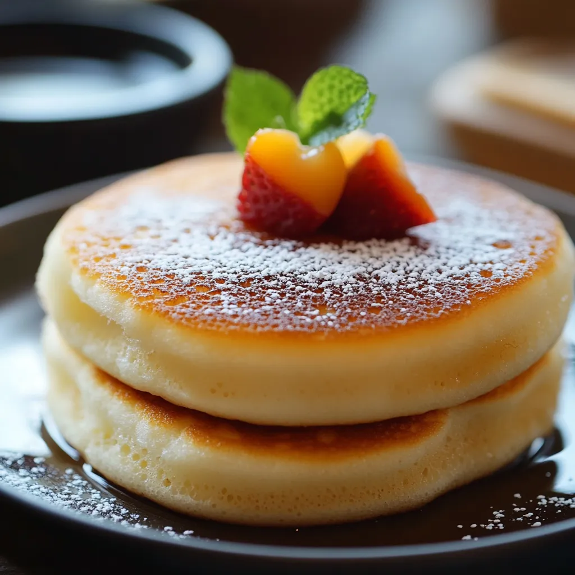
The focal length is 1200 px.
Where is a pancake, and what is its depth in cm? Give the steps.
Pixel: (306, 298)
Endpoints: (41, 290), (568, 306)
Span in the image = √((568 − 41)² + (306 − 290)²) = 527 px
Real span ≈ 10.4 cm
Depth = focal length × real span ÷ span in the image = 1200 × 10.4 ÷ 527 = 23.7 cm
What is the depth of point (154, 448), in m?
0.232
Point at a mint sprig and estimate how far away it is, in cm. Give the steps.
Pixel: (301, 116)
Endpoints: (224, 108), (374, 101)
Span in the image = √((374 − 224)² + (108 − 101)²) = 150 px
Real span ≈ 3.4 cm
Depth = focal length × real span ÷ span in the image = 1200 × 3.4 ÷ 150 = 27.2 cm
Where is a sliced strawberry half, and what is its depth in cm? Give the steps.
Pixel: (379, 196)
Endpoints: (372, 237), (388, 138)
Span in the image = √((388 − 372)² + (237 − 138)²) = 100 px
Real span ≈ 2.1 cm
Depth = focal length × real span ÷ span in the image = 1200 × 2.1 ÷ 100 = 25.2 cm
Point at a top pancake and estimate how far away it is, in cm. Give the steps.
Pixel: (302, 279)
Endpoints: (67, 247), (550, 258)
Span in the image = √((550 − 67)² + (258 − 247)²) = 483 px
Real span ≈ 10.0 cm
Depth = focal length × real span ÷ span in the image = 1200 × 10.0 ÷ 483 = 24.8 cm
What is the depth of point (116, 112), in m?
0.353
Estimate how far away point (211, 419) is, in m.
0.232
